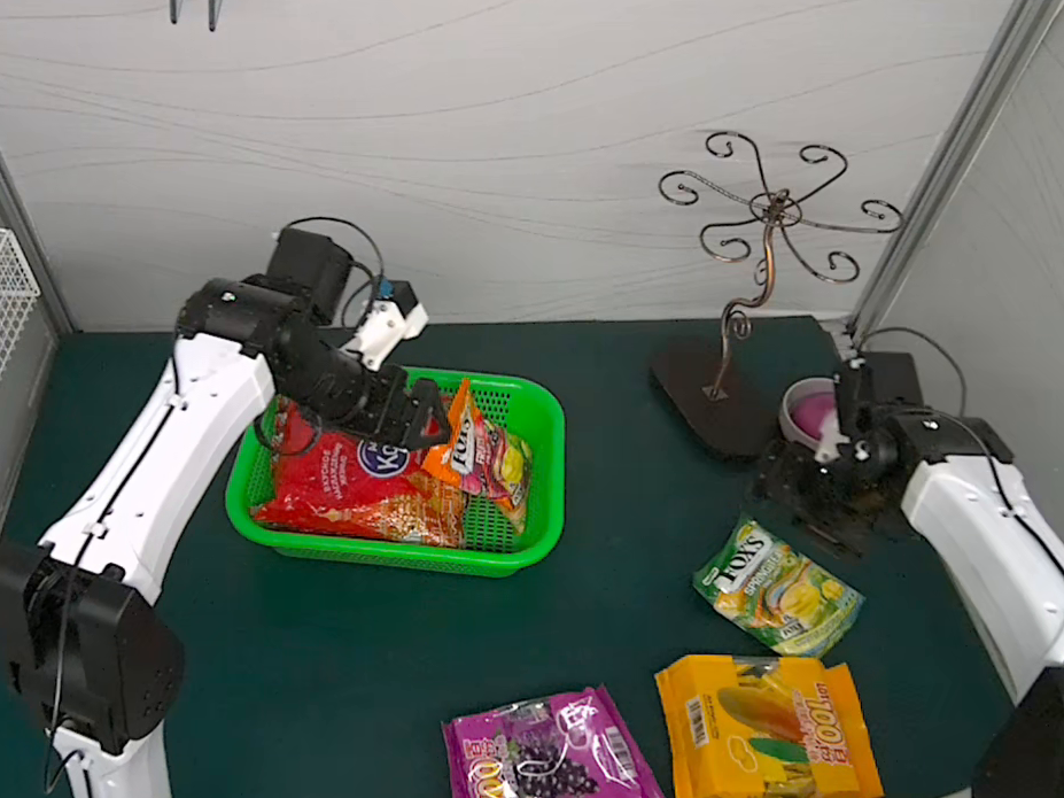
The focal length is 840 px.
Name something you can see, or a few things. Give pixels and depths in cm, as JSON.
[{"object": "yellow corn candy bag", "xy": [750, 731], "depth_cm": 81.0}, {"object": "purple grape candy bag", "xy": [550, 780], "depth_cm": 78.5}, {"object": "black metal jewelry stand", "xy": [705, 382], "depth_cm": 113.3}]
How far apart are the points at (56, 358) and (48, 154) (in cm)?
31.5
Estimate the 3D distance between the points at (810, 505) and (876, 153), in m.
0.55
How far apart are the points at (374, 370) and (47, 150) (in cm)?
59.5
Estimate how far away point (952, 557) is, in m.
0.56
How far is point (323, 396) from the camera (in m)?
0.70
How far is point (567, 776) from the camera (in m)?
0.79
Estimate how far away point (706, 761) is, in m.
0.79
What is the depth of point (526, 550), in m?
0.90
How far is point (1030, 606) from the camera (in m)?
0.48
